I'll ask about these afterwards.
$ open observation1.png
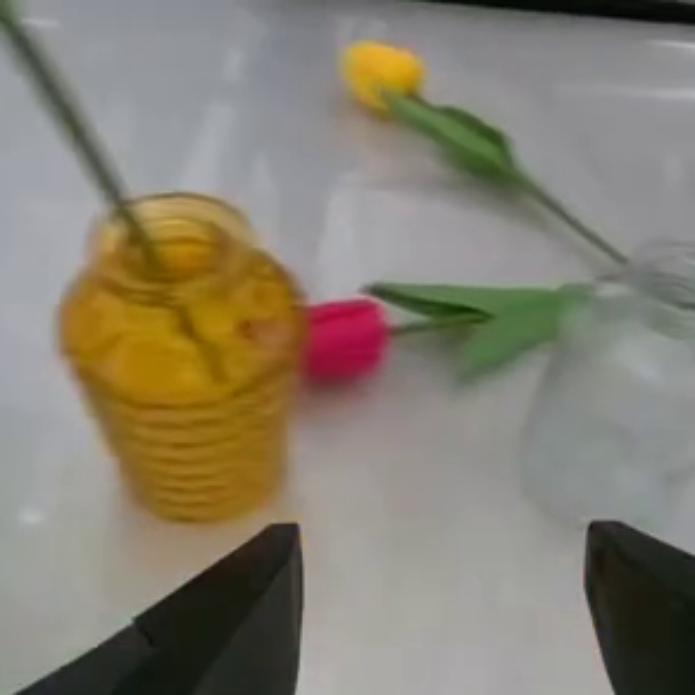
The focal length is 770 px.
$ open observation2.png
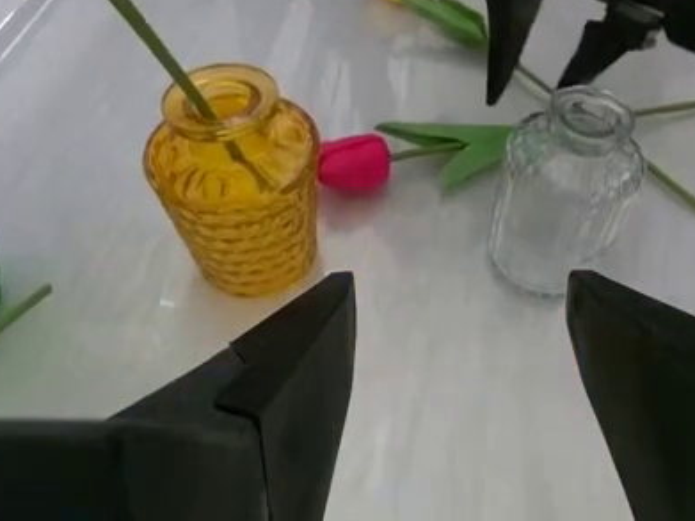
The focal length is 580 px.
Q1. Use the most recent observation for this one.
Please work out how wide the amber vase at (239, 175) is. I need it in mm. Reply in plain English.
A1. Around 68 mm across.

